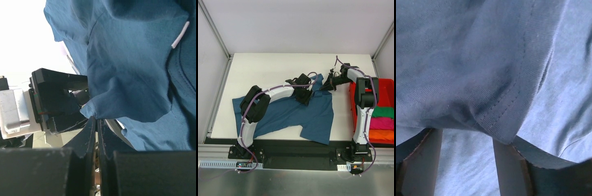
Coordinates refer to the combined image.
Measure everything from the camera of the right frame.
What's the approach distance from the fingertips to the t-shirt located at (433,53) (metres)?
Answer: 0.019 metres
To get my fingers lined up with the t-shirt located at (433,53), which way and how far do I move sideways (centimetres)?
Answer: 1.9 centimetres to the left
